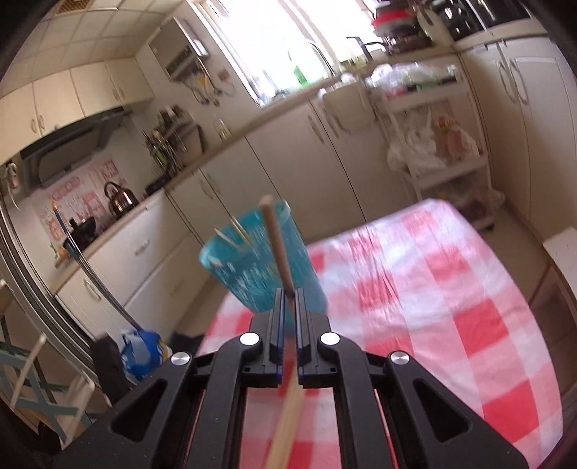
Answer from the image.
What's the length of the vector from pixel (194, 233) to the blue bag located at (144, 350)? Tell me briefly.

Approximately 102.7 centimetres.

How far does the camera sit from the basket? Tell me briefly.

Depth: 23.1 centimetres.

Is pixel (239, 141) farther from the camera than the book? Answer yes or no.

No book in view, so I can't say.

